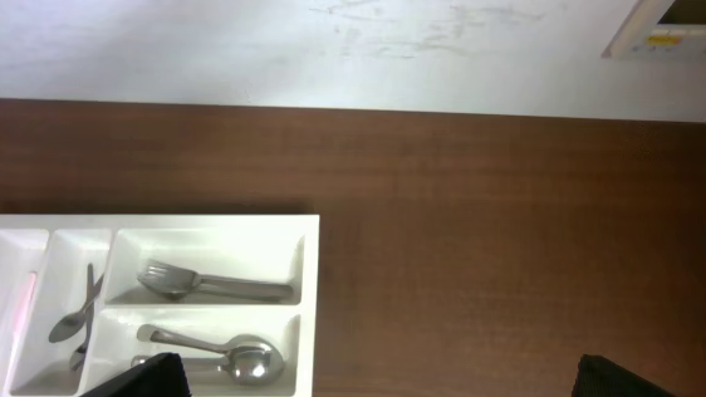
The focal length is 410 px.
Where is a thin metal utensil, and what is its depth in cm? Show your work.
Location: (171, 280)
Endpoints: (137, 275), (278, 301)
Apparent size = √((278 − 137)² + (301 − 275)²) = 143 px
Physical size ≈ 18.9 cm
Distance from the camera = focal length × physical size / apparent size = 410 × 18.9 / 143 = 54.2 cm
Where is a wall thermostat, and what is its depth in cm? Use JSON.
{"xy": [673, 29], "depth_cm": 46.5}
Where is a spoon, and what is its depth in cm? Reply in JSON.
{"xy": [251, 362], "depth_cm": 49.8}
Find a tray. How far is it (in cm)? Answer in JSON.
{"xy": [37, 249], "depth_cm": 55.3}
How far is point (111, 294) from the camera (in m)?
0.495
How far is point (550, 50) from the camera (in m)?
0.521
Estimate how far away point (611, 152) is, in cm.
62.1
